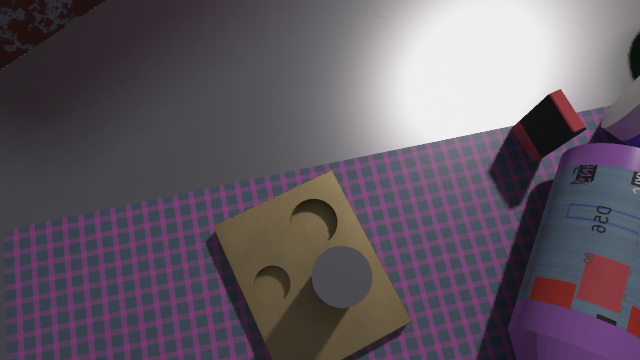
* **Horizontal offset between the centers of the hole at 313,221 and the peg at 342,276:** 4.2 cm
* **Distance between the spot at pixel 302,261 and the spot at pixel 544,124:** 18.1 cm
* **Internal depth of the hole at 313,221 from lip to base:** 1.1 cm
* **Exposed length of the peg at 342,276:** 6.3 cm
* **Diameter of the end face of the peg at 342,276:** 3.1 cm
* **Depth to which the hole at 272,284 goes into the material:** 0.9 cm
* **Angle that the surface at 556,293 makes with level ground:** 50 deg
